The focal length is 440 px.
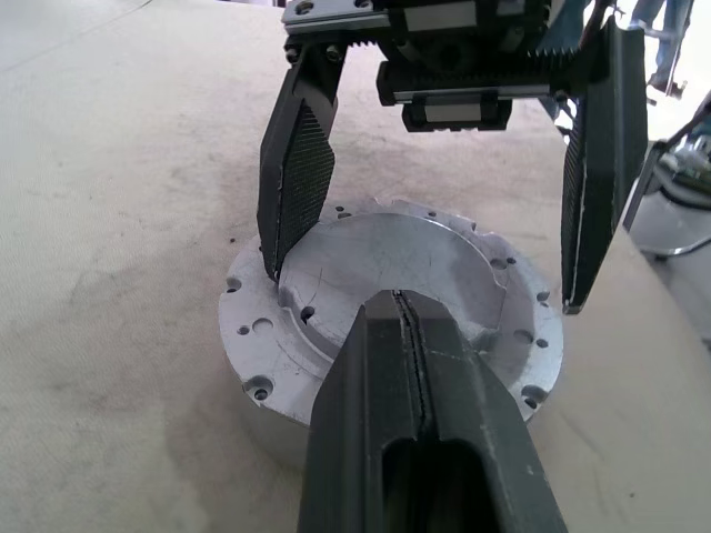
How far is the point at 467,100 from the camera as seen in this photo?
13.4cm

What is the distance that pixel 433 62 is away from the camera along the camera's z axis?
0.429 feet

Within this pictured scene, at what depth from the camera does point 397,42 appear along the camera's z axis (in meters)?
0.129

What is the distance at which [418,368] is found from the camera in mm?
64

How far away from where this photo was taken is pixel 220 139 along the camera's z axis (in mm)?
249

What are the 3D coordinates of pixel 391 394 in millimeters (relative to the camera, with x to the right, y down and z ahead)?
(5, 17, 60)

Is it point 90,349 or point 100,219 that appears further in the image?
point 100,219

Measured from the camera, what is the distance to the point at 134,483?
0.352 ft

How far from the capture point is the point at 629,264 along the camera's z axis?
19.8cm

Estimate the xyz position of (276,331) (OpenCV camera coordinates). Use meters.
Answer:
(-0.019, 0.015, 0.107)

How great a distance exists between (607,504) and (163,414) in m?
0.122

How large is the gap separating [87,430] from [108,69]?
0.286m

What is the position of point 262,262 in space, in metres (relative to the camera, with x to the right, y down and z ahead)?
(-0.026, -0.002, 0.125)

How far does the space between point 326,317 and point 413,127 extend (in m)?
0.082

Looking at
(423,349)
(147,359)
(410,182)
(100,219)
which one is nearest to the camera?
(423,349)

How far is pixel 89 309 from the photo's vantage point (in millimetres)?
146

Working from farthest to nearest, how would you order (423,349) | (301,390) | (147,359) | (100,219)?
1. (100,219)
2. (147,359)
3. (301,390)
4. (423,349)

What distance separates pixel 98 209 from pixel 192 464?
12.8cm

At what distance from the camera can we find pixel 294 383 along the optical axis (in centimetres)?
9.6

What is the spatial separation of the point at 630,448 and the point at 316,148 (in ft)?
0.426

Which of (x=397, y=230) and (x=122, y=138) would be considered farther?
(x=122, y=138)

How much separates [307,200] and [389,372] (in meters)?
0.080
